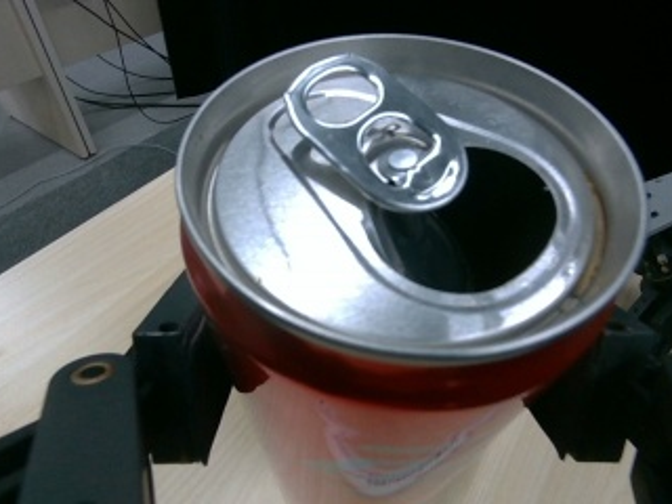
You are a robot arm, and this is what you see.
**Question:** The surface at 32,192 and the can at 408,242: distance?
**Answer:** 1.862 m

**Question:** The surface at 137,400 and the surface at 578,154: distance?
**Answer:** 0.085 m

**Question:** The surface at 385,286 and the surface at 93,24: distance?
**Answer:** 1.850 m

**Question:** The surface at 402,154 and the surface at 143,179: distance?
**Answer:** 1.726 m

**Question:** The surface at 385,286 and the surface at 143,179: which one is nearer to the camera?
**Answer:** The surface at 385,286

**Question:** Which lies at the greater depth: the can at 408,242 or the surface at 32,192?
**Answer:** The surface at 32,192

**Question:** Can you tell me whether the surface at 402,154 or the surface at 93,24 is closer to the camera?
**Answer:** The surface at 402,154

